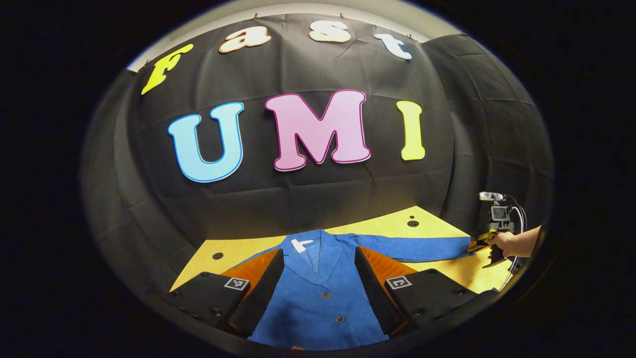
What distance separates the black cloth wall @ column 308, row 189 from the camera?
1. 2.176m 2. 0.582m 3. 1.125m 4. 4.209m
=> 2.
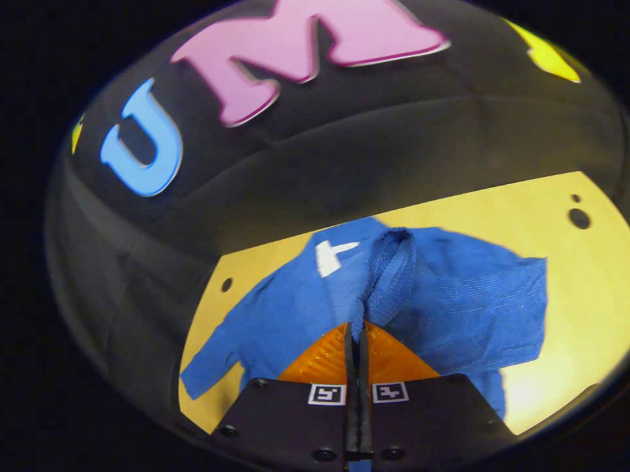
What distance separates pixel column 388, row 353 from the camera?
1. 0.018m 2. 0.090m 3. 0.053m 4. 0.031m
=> 2.
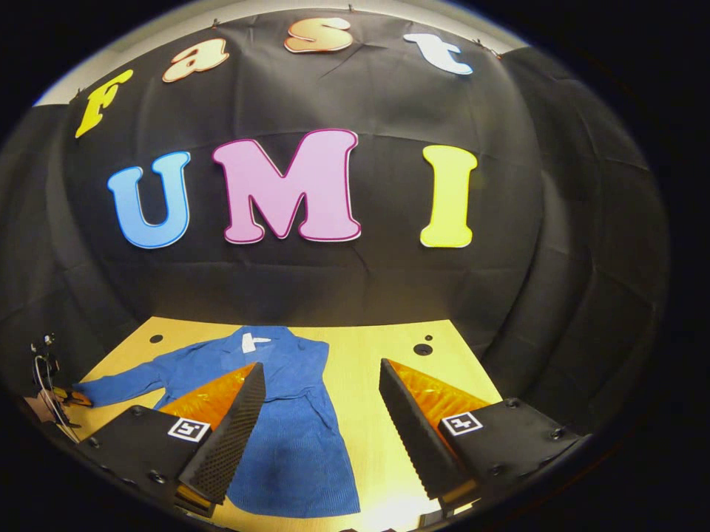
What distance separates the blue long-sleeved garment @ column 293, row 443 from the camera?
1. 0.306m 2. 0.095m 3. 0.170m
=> 1.
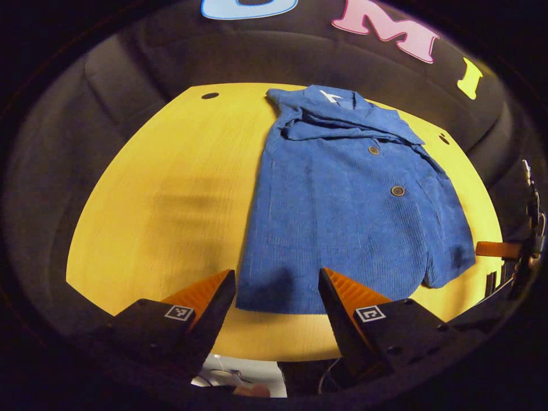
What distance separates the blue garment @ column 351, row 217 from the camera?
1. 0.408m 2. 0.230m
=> 2.
